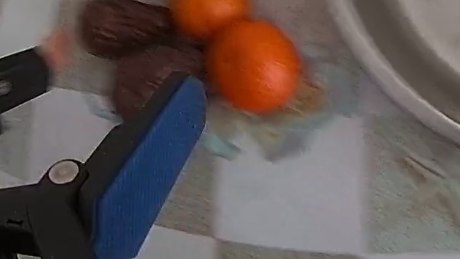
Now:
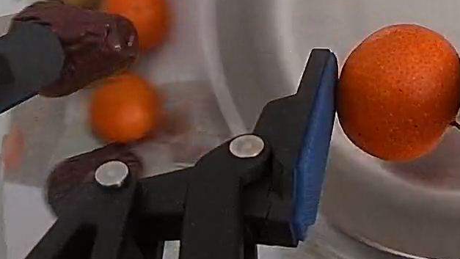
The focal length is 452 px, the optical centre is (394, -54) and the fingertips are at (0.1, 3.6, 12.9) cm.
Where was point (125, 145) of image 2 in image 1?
[218, 40]
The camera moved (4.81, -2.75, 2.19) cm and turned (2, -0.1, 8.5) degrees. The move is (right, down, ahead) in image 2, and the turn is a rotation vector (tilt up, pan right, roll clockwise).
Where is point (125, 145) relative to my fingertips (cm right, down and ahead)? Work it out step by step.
Same point in image 1: (218, 40)
Lens distortion: too large to triangulate
Estimated depth ≈ 18.0 cm
Right of the camera ≈ -13.4 cm
Down from the camera ≈ 9.9 cm
From the fingertips = (right, down, depth) - fingertips = (-13.4, 9.9, 18.0) - (0.1, 3.6, 12.9) = (-13.5, 6.3, 5.1) cm
Between the fingers? no
